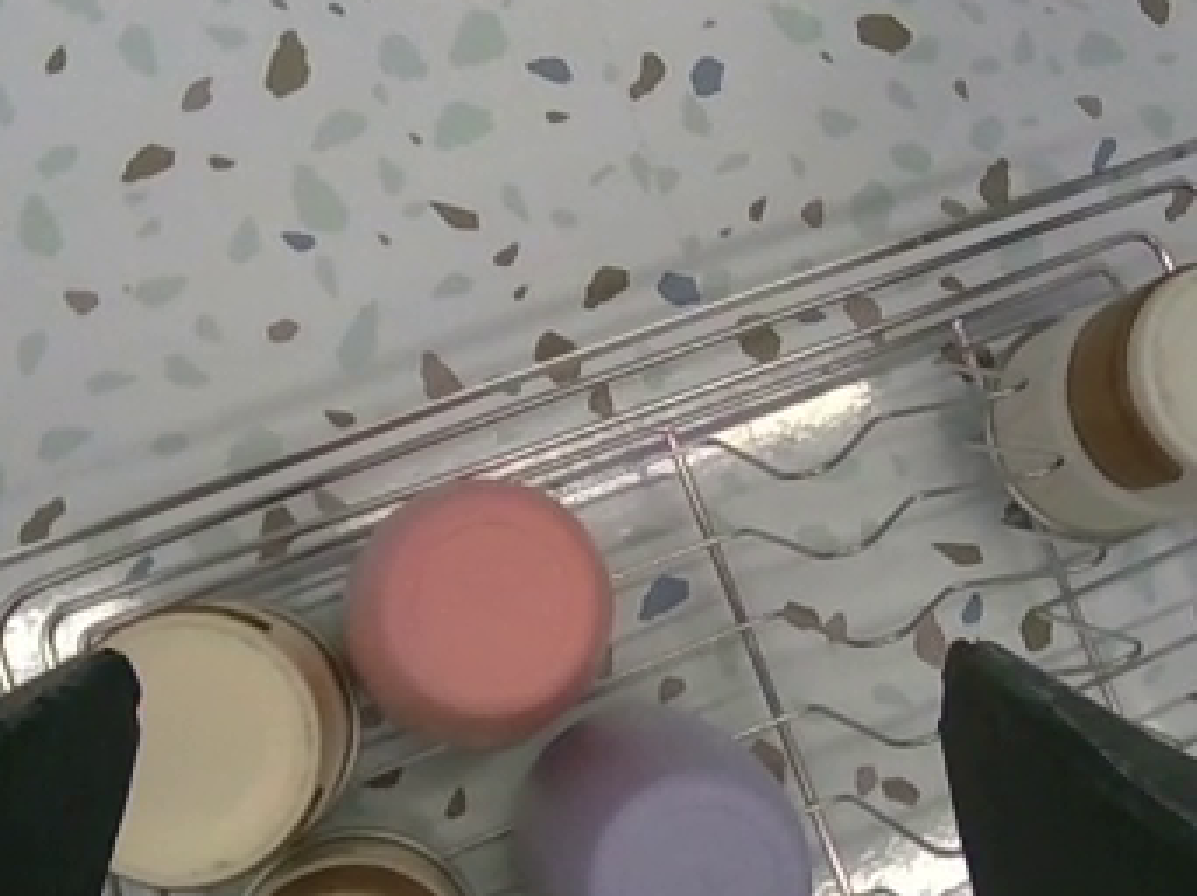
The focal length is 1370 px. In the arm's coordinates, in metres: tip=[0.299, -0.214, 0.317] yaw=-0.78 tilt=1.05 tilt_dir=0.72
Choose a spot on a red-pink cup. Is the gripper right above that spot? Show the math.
Red-pink cup: pixel (481, 586)
Going straight down, the gripper lands at: (476, 699)
Error right in the picture ~ 0.000 m
Error up in the picture ~ 0.025 m
Picture right, in the arm's axes = (cos(yaw), sin(yaw)) = (cos(-0.78), sin(-0.78)) = (0.711, -0.703)
Picture up, in the arm's axes = (-sin(yaw), cos(yaw)) = (0.703, 0.711)
Move = error right * picture right + error up * picture up = 0.000 * (0.711, -0.703) + 0.025 * (0.703, 0.711) = (0.018, 0.018) m
Goal = tip + move = (0.299, -0.214) + (0.018, 0.018) = (0.317, -0.196) m
Length of the move = sqrt(0.018**2 + 0.018**2) = 0.025 m
Lined up (within 0.02 m)? 0.025 >= 0.02, so no
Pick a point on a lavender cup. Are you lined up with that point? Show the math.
Lavender cup: pixel (659, 841)
Going straight down, the gripper lands at: (476, 699)
Error right in the picture ~ 0.042 m
Error up in the picture ~ -0.032 m
Picture right, in the arm's axes = (cos(yaw), sin(yaw)) = (cos(-0.78), sin(-0.78)) = (0.711, -0.703)
Picture up, in the arm's axes = (-sin(yaw), cos(yaw)) = (0.703, 0.711)
Move = error right * picture right + error up * picture up = 0.042 * (0.711, -0.703) + (-0.032) * (0.703, 0.711) = (0.007, -0.052) m
Goal = tip + move = (0.299, -0.214) + (0.007, -0.052) = (0.306, -0.266) m
Length of the move = sqrt(0.007**2 + (-0.052)**2) = 0.052 m
Lined up (within 0.02 m)? 0.052 >= 0.02, so no
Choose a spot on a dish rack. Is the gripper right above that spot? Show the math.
Dish rack: pixel (771, 456)
Going straight down, the gripper lands at: (476, 699)
Error right in the picture ~ 0.105 m
Error up in the picture ~ 0.086 m
Picture right, in the arm's axes = (cos(yaw), sin(yaw)) = (cos(-0.78), sin(-0.78)) = (0.711, -0.703)
Picture up, in the arm's axes = (-sin(yaw), cos(yaw)) = (0.703, 0.711)
Move = error right * picture right + error up * picture up = 0.105 * (0.711, -0.703) + 0.086 * (0.703, 0.711) = (0.135, -0.013) m
Goal = tip + move = (0.299, -0.214) + (0.135, -0.013) = (0.434, -0.227) m
Length of the move = sqrt(0.135**2 + (-0.013)**2) = 0.136 m
Lined up (within 0.02 m)? 0.136 >= 0.02, so no
